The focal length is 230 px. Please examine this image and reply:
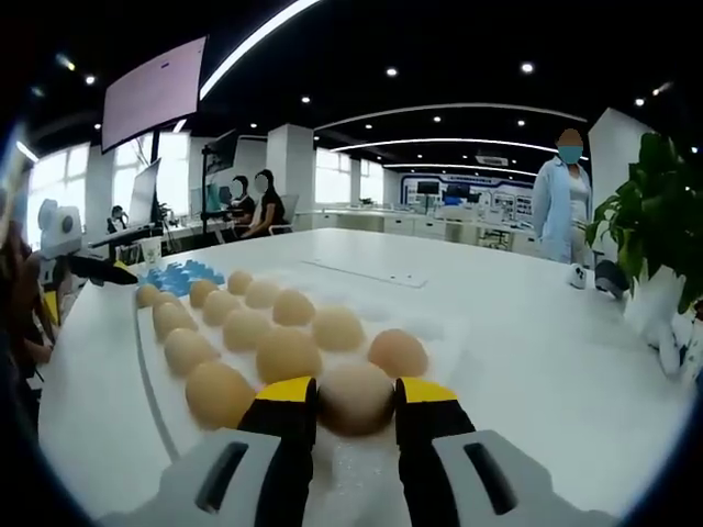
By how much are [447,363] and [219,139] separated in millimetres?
2235

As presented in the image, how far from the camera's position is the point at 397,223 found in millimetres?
2779

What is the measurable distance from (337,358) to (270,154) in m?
4.973

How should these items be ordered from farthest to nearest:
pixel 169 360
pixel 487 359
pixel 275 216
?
pixel 275 216 > pixel 487 359 > pixel 169 360

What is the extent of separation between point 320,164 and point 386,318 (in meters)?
6.135

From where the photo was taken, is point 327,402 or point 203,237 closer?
point 327,402

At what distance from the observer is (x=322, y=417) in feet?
0.303

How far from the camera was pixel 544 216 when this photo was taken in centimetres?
105.6

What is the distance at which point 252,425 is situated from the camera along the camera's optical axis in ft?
0.196

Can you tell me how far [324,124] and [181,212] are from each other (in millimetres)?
3389

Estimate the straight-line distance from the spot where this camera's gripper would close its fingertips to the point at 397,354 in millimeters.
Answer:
20

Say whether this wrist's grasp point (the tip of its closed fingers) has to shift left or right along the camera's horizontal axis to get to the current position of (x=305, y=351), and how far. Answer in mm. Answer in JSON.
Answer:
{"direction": "left", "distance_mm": 42}

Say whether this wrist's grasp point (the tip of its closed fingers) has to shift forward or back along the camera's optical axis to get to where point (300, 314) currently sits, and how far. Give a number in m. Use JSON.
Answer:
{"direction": "forward", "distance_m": 0.073}

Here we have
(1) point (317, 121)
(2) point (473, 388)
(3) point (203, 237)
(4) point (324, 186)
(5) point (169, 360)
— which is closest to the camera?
(5) point (169, 360)

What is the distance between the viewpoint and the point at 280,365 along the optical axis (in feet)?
0.416

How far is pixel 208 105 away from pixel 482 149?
6267 mm

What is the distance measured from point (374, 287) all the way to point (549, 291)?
1.250 ft

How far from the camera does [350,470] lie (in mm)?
72

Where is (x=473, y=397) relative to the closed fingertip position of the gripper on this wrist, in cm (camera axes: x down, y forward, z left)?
(4.1, 1.4, -8.0)

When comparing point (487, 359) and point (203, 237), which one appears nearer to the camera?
point (487, 359)

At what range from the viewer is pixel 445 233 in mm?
2462

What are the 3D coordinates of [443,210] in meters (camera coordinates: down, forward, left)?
(-0.733, 2.533, -1.042)

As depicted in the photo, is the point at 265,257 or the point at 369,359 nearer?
the point at 369,359

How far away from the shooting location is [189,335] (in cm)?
12.8

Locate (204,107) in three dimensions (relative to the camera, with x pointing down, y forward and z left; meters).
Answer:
(-2.816, 2.550, 2.553)

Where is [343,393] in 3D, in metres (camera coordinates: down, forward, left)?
(0.055, 0.096, 0.005)

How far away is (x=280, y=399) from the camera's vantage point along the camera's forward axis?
0.078 meters
